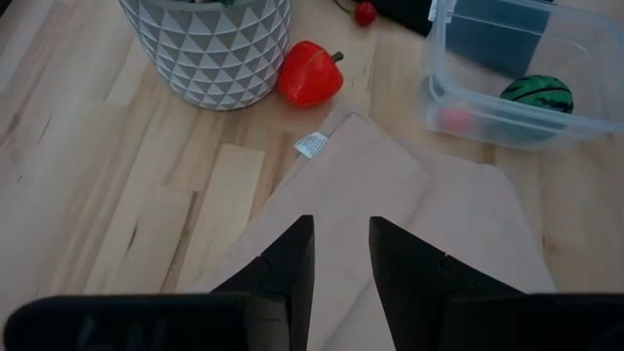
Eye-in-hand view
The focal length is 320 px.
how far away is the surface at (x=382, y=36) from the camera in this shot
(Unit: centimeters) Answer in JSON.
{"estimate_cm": 37}
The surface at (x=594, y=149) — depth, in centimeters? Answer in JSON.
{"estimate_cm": 34}
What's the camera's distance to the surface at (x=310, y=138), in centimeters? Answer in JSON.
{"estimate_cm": 30}
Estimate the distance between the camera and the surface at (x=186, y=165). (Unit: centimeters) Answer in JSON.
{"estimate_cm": 29}
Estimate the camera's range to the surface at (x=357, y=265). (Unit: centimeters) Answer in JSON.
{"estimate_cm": 27}
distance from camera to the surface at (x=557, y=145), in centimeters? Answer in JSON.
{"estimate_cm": 31}
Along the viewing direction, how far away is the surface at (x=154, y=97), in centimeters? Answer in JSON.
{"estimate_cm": 31}
